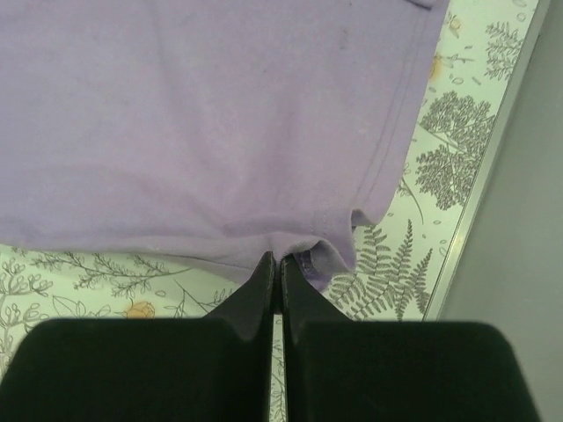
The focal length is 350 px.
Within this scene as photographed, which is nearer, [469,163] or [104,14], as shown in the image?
[104,14]

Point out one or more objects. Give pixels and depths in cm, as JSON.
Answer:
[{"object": "hem", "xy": [376, 195], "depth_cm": 24.0}]

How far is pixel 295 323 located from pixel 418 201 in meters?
0.215

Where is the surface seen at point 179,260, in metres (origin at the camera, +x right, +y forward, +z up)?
(-0.071, 0.240, -0.032)

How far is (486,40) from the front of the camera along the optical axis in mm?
267

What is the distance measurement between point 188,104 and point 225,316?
7.73 inches

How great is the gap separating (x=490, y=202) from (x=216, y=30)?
0.794 ft

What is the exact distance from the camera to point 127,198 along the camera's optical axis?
0.766 feet

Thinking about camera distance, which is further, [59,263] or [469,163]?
[469,163]

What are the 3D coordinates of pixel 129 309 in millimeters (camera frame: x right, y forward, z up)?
(-106, 240, -66)

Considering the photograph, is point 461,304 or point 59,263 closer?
point 59,263

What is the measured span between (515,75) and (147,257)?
31.3cm

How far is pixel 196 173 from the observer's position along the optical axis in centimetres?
23.9

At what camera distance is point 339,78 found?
0.807ft

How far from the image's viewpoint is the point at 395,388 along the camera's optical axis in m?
0.030

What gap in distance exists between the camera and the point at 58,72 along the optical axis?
0.770 ft

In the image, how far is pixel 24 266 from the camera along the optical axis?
0.767 feet

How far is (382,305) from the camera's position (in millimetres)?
257
